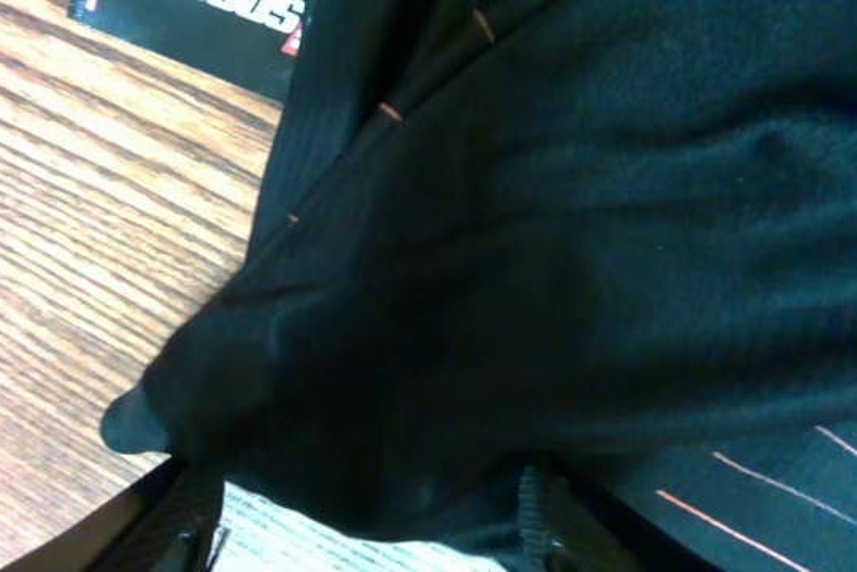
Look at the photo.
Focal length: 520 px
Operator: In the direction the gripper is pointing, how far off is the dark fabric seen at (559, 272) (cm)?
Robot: About 0.8 centimetres, forward only.
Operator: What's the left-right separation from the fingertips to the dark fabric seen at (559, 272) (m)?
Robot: About 0.032 metres right, I think.
